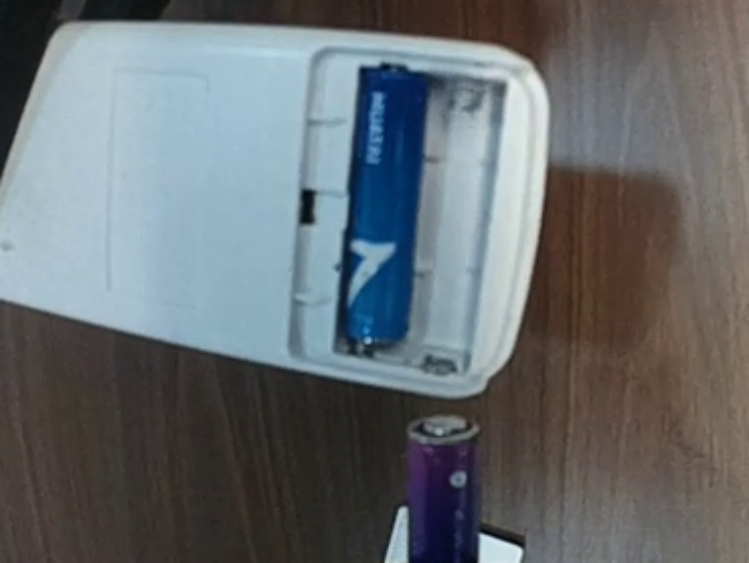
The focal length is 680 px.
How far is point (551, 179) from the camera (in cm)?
22.2
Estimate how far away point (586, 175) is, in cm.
21.8
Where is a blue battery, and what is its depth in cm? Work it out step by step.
Position in the image: (387, 126)
Edge pixels: (372, 347), (395, 67)
Span in the image = √((395 - 372)² + (347 - 67)²) = 281 px
True span ≈ 4.2 cm
Depth = focal length × true span / span in the image = 680 × 4.2 / 281 = 10.2 cm
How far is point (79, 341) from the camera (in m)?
0.30
